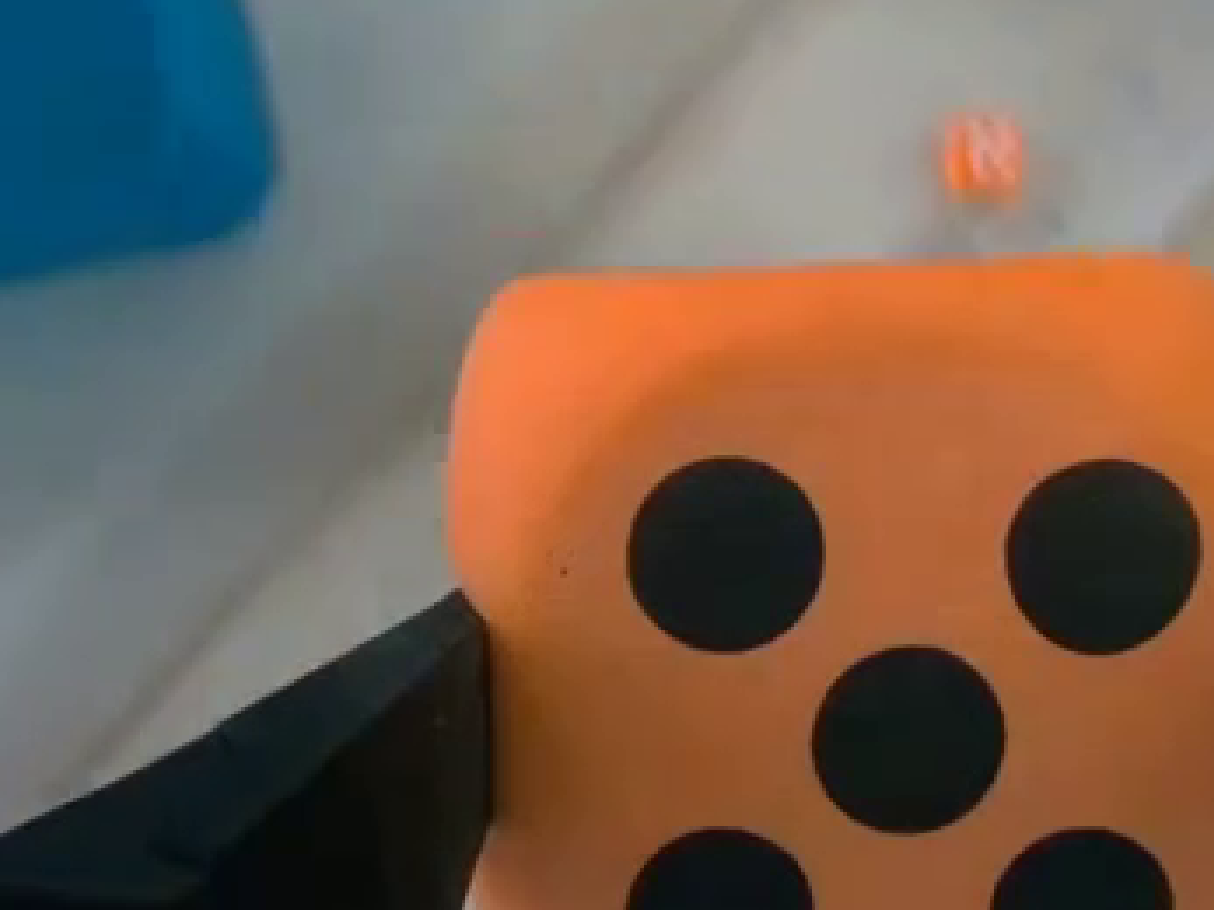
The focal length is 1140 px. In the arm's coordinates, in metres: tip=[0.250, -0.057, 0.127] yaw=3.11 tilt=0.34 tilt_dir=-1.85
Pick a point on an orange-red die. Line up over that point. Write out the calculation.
Orange-red die: pixel (876, 505)
Going straight down, the gripper lands at: (884, 627)
Error right in the picture ≈ -0.003 m
Error up in the picture ≈ 0.013 m
Picture right, in the arm's axes = (cos(yaw), sin(yaw)) = (cos(3.11), sin(3.11)) = (-1.000, 0.032)
Picture up, in the arm's axes = (-sin(yaw), cos(yaw)) = (-0.032, -1.000)
Move = error right × picture right + error up × picture up = -0.003 × (-1.000, 0.032) + 0.013 × (-0.032, -1.000) = (0.003, -0.013) m
Goal = tip + move = (0.250, -0.057) + (0.003, -0.013) = (0.253, -0.070) m
Distance to move = √(0.003² + (-0.013)²) = 0.013 m
Already lined up (within 0.02 m)? 0.013 < 0.02, so yes
